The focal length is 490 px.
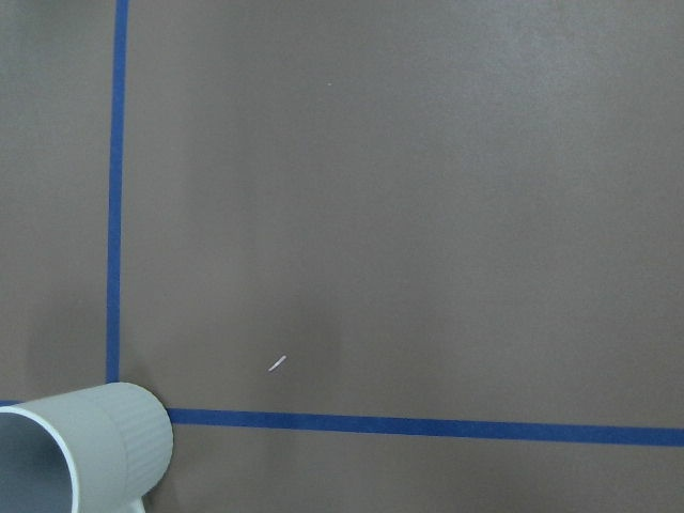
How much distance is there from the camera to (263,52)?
1.108 feet

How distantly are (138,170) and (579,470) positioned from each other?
34.1 cm

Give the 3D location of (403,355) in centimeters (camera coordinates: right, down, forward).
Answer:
(3.7, 6.2, 30.5)

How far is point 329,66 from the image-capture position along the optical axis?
328mm

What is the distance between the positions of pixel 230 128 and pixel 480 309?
203 mm

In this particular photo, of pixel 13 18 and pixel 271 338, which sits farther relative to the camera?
pixel 13 18

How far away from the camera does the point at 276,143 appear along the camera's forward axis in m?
0.331

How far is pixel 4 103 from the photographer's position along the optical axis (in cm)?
37.4

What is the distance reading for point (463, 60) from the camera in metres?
0.312

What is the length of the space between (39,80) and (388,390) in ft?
1.118

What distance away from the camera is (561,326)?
0.290m

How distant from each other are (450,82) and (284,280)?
6.48 inches

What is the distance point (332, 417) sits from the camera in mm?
310

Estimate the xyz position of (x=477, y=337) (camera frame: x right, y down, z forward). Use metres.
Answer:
(0.081, 0.050, 0.298)

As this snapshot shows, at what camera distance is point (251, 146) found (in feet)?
1.096

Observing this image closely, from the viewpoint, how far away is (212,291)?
332mm

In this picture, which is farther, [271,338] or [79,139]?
[79,139]

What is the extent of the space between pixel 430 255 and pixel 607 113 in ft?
0.440

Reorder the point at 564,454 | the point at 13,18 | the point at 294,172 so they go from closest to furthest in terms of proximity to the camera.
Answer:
the point at 564,454
the point at 294,172
the point at 13,18

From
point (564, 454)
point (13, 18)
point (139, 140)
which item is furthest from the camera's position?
point (13, 18)

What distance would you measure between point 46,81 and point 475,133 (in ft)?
1.032

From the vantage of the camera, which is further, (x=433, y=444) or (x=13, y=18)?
(x=13, y=18)

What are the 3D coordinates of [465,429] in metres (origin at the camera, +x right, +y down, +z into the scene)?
(0.073, 0.104, 0.295)
